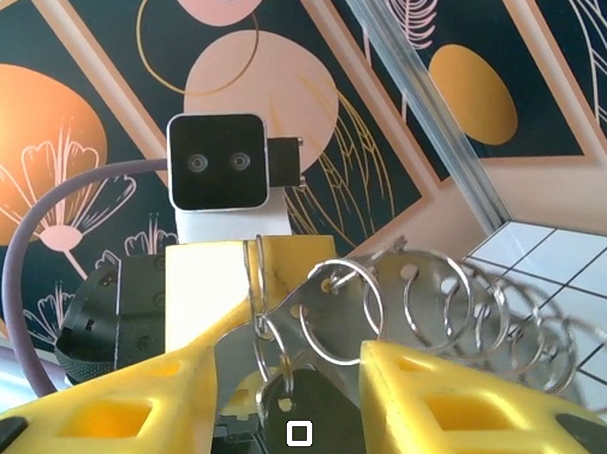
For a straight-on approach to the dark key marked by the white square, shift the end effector 3 mm to the right and 15 mm down.
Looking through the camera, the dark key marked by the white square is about 96 mm away.
